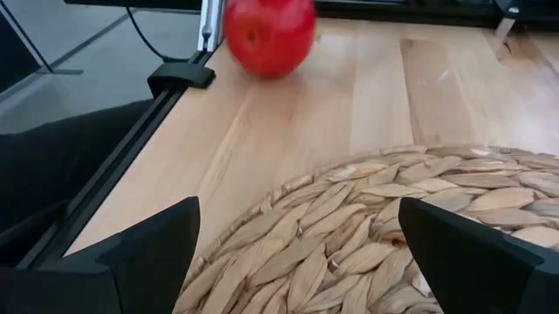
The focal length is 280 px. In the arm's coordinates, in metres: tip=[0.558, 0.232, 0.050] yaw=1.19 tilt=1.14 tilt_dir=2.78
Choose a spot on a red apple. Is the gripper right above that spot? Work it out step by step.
Red apple: at (268, 25)
Going straight down, the gripper lands at: (303, 255)
Error right in the image ≈ -0.020 m
Error up in the image ≈ 0.165 m
Image right, in the arm's axes = (cos(yaw), sin(yaw)) = (cos(1.19), sin(1.19)) = (0.372, 0.928)
Image up, in the arm's axes = (-sin(yaw), cos(yaw)) = (-0.928, 0.372)
Move = error right × image right + error up × image up = -0.020 × (0.372, 0.928) + 0.165 × (-0.928, 0.372) = (-0.161, 0.043) m
New position = tip + move = (0.558, 0.232) + (-0.161, 0.043) = (0.397, 0.275) m
Distance to move = √((-0.161)² + 0.043²) = 0.167 m
Lined up (within 0.02 m)? 0.167 ≥ 0.02, so no
